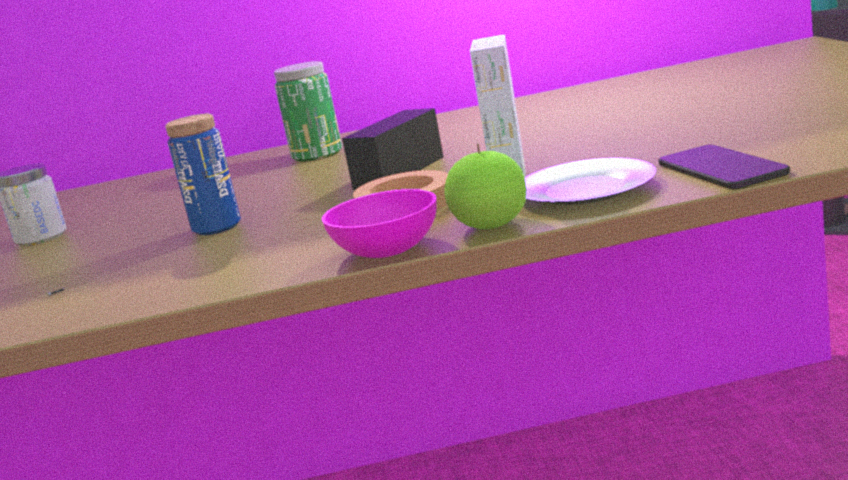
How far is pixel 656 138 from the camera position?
1.23m

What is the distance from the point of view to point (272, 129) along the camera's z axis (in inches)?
64.88

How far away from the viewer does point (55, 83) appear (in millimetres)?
1584

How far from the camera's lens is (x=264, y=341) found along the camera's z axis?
5.759 feet

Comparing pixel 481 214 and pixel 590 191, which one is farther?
pixel 590 191

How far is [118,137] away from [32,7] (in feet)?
0.79

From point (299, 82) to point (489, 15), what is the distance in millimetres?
388

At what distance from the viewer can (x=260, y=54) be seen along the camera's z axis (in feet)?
5.28

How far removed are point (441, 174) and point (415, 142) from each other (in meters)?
0.14

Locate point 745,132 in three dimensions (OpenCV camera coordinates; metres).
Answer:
(0.386, -0.129, 1.175)

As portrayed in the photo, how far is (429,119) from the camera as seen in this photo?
1.30 metres

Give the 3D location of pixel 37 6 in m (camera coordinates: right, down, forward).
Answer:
(-0.611, -0.369, 1.547)

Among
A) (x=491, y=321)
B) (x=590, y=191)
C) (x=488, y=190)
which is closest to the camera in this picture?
(x=488, y=190)

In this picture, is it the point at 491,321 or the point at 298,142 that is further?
the point at 491,321

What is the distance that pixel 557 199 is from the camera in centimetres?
101.3

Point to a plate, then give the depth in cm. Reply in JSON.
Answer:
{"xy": [587, 180], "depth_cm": 109.0}

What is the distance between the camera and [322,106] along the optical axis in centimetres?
144.8

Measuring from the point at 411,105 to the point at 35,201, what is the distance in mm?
649
